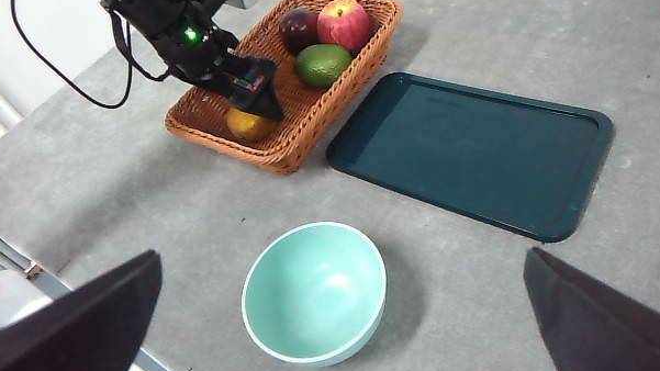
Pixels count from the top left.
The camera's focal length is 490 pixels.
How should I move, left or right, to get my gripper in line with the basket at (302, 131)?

Left, no doubt.

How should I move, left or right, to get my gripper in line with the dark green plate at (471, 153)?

Right, no doubt.

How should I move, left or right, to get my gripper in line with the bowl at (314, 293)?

Left, no doubt.

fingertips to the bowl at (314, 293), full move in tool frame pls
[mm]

Shift 26 millimeters left, 214 millimeters down and 264 millimeters forward.

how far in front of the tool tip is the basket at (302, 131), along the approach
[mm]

Looks like 384 millimeters.

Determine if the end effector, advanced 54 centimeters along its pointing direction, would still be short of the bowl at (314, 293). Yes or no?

No.

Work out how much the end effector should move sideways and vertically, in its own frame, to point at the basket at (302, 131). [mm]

It's 42 millimeters left and 101 millimeters down.

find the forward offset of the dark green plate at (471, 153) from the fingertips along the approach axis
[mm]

Approx. 373 millimeters.

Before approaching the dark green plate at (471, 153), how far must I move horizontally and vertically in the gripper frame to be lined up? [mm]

Move 134 millimeters right and 122 millimeters down.

